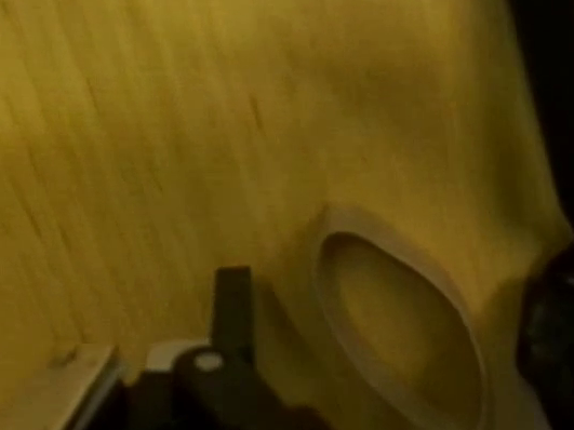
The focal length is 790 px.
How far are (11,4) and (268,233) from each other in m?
0.07

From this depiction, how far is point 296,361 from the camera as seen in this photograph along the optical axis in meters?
0.18

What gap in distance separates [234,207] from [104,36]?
0.04 metres

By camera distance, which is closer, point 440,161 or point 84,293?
point 440,161

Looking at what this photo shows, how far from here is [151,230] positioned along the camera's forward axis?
0.551ft

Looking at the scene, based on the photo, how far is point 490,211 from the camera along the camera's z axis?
0.515 ft

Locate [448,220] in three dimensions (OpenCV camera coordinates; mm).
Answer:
(32, 1, 159)

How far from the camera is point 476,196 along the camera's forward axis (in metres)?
0.16

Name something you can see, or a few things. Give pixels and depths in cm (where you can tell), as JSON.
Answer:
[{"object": "thin tan rubber band", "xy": [364, 371]}, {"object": "black spoon", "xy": [555, 59], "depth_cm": 14.2}]

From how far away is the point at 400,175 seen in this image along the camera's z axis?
0.16 m

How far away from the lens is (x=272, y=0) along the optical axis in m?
0.15

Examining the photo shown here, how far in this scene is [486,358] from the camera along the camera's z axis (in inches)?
6.67

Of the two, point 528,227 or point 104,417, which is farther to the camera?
point 528,227

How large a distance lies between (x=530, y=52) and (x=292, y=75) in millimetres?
43

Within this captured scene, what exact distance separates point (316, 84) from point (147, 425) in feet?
0.24

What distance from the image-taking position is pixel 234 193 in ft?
0.53

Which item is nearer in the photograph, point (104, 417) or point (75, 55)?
point (104, 417)

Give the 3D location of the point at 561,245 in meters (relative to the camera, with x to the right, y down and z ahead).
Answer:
(0.054, 0.006, 0.158)
